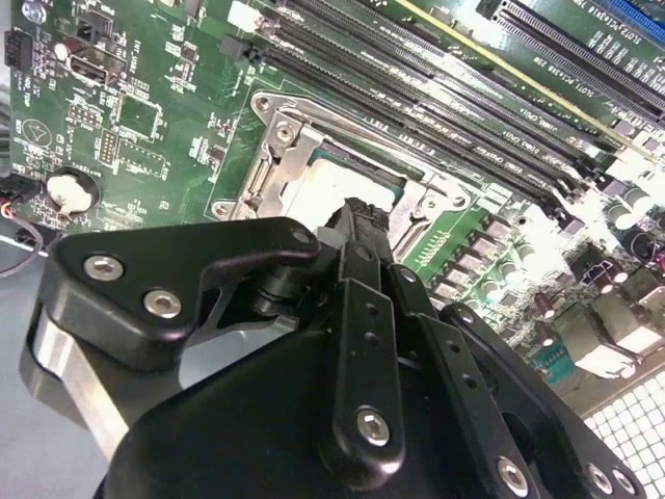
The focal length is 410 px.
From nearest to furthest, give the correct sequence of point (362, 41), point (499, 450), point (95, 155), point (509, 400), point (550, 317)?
point (499, 450)
point (509, 400)
point (362, 41)
point (95, 155)
point (550, 317)

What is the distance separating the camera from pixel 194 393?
0.063 metres

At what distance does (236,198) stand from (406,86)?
8.9 centimetres

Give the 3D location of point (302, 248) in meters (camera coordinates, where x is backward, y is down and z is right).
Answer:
(-0.105, 0.000, -0.007)

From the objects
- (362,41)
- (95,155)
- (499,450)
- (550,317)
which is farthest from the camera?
(550,317)

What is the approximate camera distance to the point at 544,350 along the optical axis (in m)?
0.235

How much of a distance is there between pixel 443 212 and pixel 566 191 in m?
0.050

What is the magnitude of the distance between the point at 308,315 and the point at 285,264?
1.5cm

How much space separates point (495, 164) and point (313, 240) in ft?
0.325

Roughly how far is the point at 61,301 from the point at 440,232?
16.1 centimetres

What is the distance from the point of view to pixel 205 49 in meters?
0.153

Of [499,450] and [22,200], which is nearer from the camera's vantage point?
[499,450]

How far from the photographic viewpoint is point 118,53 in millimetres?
156

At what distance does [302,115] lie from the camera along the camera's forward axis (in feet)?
0.530

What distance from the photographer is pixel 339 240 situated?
127 millimetres

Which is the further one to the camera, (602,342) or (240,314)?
(602,342)

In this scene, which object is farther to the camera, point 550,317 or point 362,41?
point 550,317

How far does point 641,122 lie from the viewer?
0.157 m

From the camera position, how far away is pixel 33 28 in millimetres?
153

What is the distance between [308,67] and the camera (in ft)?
0.501

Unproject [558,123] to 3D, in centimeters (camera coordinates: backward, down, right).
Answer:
(-15.9, -4.8, 8.9)

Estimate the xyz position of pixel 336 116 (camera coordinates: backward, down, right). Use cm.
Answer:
(-16.3, -5.2, 0.2)

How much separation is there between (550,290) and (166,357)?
0.199 m
